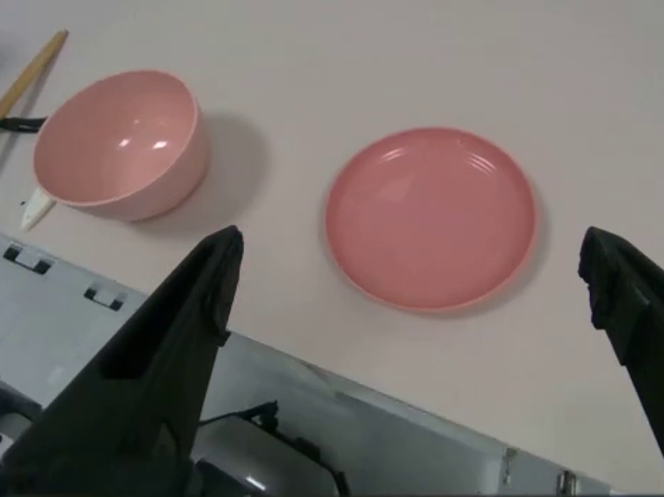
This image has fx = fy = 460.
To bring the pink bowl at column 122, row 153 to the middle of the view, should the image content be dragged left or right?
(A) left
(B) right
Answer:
B
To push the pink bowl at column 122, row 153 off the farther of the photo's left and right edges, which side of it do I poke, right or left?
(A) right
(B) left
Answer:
B
